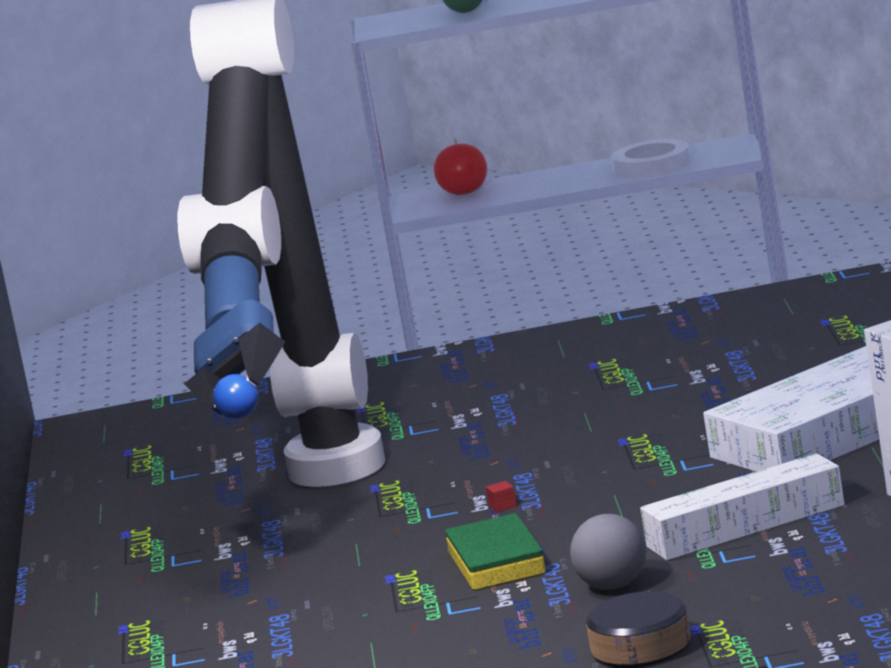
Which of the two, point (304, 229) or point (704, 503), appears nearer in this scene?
point (704, 503)

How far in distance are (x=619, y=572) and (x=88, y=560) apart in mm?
592

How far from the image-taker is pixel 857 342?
3.631 m

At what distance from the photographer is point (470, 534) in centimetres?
323.1

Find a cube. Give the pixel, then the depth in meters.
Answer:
(501,496), 3.339 meters

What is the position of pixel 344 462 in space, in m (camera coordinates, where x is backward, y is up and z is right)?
(-3.474, -0.126, -0.099)

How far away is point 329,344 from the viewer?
3.458 m

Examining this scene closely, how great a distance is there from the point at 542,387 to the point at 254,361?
1.881ft

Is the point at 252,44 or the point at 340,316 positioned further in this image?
the point at 340,316

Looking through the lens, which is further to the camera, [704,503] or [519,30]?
[519,30]

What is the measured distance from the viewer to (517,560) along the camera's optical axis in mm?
3163

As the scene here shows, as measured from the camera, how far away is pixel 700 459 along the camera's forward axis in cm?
338.6

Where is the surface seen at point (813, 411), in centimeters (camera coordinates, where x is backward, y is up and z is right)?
(-331.9, -7.3, 34.5)

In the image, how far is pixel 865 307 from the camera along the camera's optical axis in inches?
146.98

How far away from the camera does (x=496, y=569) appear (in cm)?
316.2

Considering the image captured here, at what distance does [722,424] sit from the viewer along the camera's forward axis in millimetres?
3350

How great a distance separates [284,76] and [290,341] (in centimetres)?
391.4

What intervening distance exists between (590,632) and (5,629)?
583mm

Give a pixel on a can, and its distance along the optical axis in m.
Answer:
[638,629], 2.931 m
